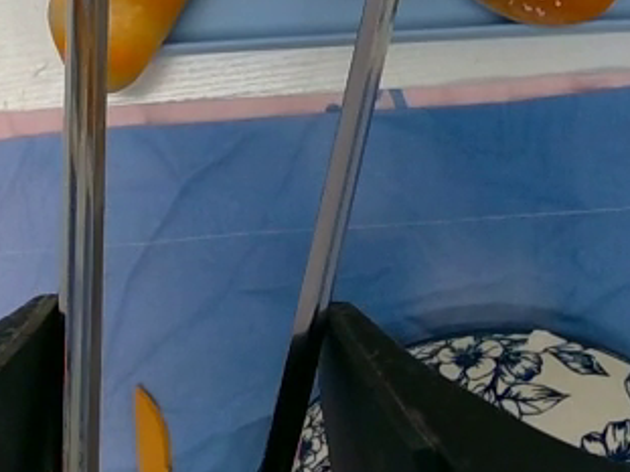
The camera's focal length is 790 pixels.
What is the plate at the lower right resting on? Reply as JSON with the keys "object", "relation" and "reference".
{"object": "plate", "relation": "on", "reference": "blue sheet"}

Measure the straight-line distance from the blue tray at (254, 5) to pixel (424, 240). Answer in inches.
4.7 inches

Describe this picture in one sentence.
A gripper with dark parts and shiny metal bars is over a blue sheet with a pinkish edge, with part of a patterned plate at the lower right, a thin orange item at the lower left, and rounded orange items by a blue tray at the top.

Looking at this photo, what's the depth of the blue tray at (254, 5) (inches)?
12.7 inches

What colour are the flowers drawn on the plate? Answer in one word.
Blue

